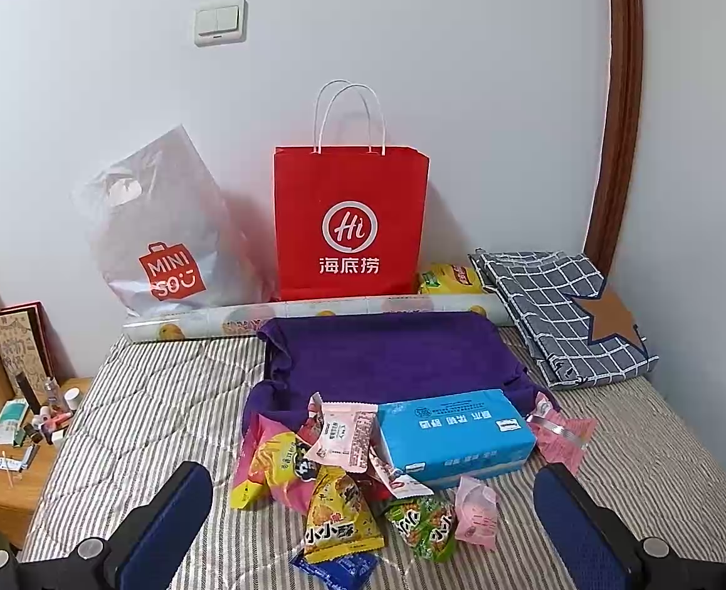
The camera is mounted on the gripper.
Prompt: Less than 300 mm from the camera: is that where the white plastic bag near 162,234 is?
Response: Nope.

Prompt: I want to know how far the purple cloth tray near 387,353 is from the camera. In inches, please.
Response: Close to 21.8 in.

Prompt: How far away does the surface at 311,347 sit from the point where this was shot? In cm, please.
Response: Roughly 55.7 cm from the viewpoint.

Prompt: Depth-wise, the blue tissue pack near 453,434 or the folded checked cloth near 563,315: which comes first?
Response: The blue tissue pack is closer to the camera.

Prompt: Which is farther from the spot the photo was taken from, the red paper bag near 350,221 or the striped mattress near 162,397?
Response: The more distant is the red paper bag.

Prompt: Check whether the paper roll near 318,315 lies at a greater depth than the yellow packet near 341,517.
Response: Yep.

